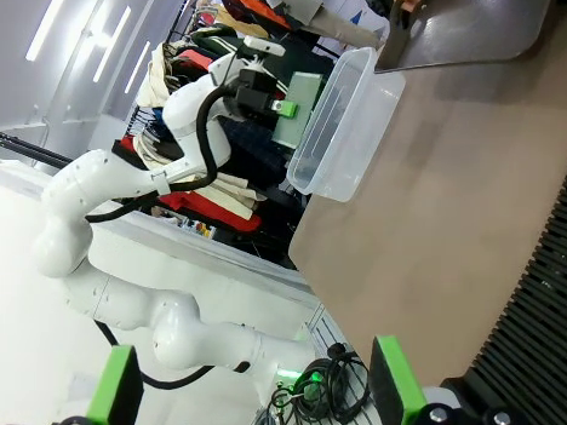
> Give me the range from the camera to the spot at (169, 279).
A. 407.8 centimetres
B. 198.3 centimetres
B.
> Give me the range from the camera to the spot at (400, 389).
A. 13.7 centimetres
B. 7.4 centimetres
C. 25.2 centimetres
A.
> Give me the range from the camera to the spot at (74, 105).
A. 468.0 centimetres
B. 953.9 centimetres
A.
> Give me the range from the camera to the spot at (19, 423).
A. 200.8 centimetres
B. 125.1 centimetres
A.
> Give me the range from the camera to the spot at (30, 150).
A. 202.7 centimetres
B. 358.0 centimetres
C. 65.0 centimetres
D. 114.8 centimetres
A.
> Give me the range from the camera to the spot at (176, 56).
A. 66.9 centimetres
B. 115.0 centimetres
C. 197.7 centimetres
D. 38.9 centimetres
C.
